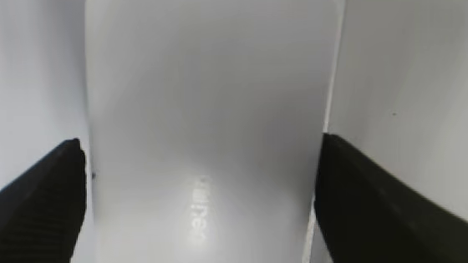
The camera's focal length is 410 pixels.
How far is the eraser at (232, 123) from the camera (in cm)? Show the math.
Real size ≈ 6.3 cm
Endpoints: (89, 123), (323, 123)
Size in pixels = 323 - 89 = 234 px
Depth = focal length × real size / size in pixels = 410 × 6.3 / 234 = 11.0 cm
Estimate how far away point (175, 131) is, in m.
0.108
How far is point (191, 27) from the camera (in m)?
0.101
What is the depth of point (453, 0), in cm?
13.6
